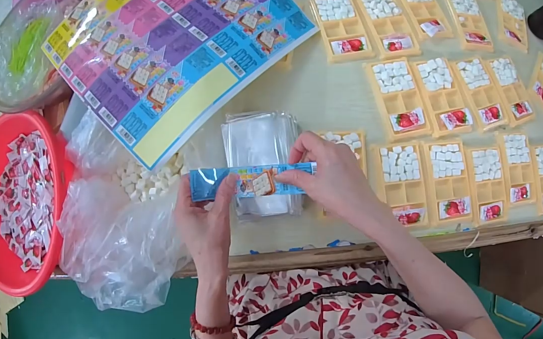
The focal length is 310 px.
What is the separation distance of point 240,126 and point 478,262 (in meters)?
1.12

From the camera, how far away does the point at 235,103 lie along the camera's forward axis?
1.506 feet

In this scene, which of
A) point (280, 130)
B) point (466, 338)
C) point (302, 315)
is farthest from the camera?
point (280, 130)

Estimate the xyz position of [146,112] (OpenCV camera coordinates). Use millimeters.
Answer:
(-167, -80, 386)

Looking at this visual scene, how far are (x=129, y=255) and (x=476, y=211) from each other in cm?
53.4

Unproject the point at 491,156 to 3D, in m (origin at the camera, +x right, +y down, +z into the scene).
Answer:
(0.368, -0.037, 0.427)

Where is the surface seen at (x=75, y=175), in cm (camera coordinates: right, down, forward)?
(-30.5, -0.3, 41.0)

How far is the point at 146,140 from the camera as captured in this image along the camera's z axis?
38.8cm

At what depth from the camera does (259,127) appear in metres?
0.39

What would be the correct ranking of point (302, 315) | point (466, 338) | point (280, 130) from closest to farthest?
point (466, 338) → point (302, 315) → point (280, 130)

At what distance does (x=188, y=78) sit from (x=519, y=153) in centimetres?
55.8

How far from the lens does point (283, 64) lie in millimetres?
479

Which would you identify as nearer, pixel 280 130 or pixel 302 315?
pixel 302 315

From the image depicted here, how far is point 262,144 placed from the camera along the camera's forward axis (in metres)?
0.39

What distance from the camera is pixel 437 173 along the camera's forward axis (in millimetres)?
436

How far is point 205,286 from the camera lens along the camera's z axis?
32.0cm

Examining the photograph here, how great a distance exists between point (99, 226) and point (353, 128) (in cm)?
40.2

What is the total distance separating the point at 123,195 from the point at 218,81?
222 millimetres

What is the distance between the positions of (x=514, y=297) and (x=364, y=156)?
0.86 meters

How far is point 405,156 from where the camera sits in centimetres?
44.1

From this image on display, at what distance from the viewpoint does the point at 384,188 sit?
17.45 inches

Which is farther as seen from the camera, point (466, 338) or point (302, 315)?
point (302, 315)

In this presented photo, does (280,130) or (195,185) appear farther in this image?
(280,130)
